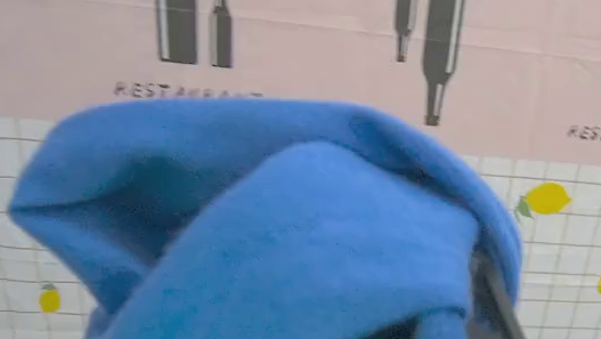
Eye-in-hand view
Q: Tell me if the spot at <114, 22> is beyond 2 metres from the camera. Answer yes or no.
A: no
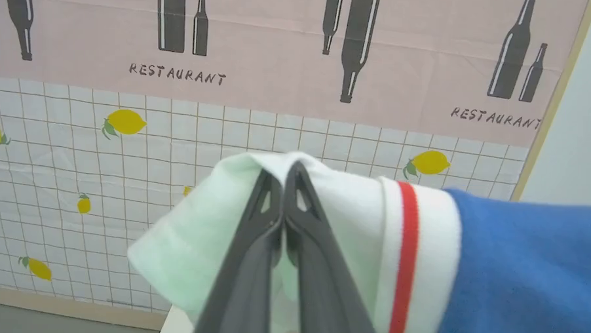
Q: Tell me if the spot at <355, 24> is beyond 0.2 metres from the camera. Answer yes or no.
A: yes
